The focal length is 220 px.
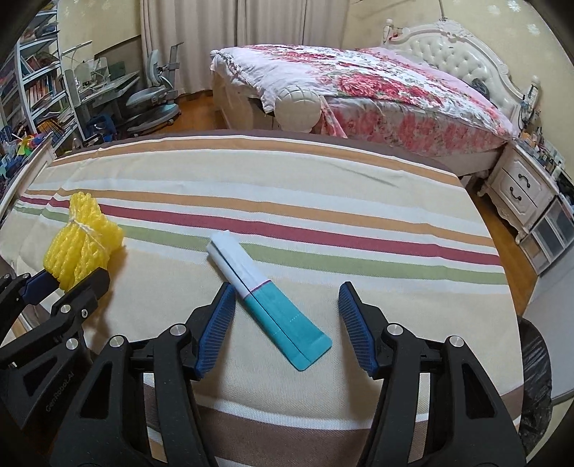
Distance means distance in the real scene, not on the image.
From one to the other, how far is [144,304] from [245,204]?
10.3cm

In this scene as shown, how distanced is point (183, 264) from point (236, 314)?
0.05 metres

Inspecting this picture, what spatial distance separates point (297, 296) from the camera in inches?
4.80

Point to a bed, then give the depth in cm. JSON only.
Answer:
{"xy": [358, 83], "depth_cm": 44.8}

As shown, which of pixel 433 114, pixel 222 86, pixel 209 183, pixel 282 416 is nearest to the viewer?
pixel 282 416

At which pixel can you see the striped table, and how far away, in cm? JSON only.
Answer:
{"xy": [323, 200], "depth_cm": 17.1}

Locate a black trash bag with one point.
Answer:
[534, 377]

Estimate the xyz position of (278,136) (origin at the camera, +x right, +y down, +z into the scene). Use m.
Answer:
(-0.011, -0.108, 0.235)

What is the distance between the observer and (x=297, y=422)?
78mm

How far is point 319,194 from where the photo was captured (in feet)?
0.57

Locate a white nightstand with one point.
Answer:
(520,187)

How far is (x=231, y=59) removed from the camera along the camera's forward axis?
0.74 m

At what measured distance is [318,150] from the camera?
0.718ft

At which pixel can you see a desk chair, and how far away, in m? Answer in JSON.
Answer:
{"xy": [154, 96], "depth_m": 1.421}

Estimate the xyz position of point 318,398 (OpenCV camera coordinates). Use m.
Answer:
(0.015, 0.082, 0.086)

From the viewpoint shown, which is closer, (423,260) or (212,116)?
(423,260)

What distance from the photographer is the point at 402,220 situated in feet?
0.53

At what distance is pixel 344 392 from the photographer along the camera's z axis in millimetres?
87

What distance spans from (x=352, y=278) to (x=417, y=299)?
0.05 meters

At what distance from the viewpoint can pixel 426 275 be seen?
0.13 metres

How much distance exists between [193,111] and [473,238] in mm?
2422

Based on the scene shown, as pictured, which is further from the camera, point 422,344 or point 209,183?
point 209,183
